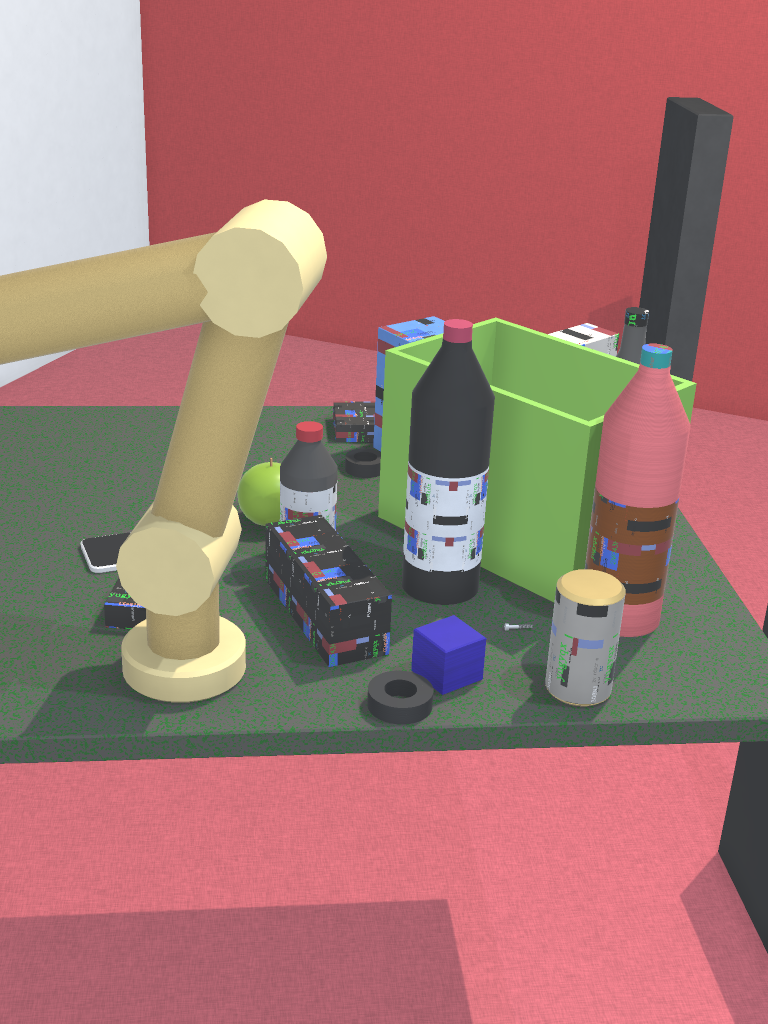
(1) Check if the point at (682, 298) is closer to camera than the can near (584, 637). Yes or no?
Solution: no
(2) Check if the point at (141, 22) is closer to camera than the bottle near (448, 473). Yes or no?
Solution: no
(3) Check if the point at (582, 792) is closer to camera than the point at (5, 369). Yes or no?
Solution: yes
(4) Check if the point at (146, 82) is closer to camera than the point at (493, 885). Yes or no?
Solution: no
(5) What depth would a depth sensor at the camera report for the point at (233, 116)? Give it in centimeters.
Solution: 474
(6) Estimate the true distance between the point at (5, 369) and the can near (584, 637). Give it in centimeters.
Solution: 355
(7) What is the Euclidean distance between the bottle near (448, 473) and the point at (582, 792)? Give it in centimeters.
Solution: 140
